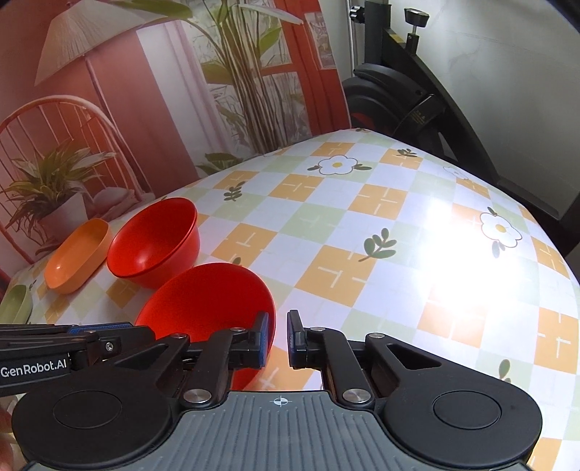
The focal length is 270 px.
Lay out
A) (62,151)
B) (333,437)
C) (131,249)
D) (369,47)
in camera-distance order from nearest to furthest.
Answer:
1. (333,437)
2. (131,249)
3. (62,151)
4. (369,47)

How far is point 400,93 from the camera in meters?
0.507

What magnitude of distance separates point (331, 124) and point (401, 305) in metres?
0.545

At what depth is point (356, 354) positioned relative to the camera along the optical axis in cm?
8.6

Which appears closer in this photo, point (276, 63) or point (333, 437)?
point (333, 437)

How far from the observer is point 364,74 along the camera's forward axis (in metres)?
0.570

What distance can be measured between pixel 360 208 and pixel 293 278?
0.117 metres

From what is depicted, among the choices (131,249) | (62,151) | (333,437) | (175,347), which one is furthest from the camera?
(62,151)

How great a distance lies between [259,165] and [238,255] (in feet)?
0.669

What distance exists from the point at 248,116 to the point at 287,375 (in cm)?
53.7

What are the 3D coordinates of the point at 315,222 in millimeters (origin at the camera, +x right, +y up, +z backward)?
(40, 34, -296)

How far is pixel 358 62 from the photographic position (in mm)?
790

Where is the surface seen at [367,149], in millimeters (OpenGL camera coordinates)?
(138, 160, -382)

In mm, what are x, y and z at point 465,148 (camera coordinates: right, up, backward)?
(399, 223, -444)

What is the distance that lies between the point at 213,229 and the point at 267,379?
0.207 metres

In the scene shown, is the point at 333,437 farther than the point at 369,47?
No

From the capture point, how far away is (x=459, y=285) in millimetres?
197

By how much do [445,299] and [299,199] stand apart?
0.209 metres

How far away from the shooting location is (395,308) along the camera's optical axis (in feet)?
0.664

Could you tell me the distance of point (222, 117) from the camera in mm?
526

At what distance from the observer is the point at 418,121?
49.4 cm

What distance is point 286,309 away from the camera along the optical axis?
0.230 meters

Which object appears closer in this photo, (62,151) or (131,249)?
(131,249)
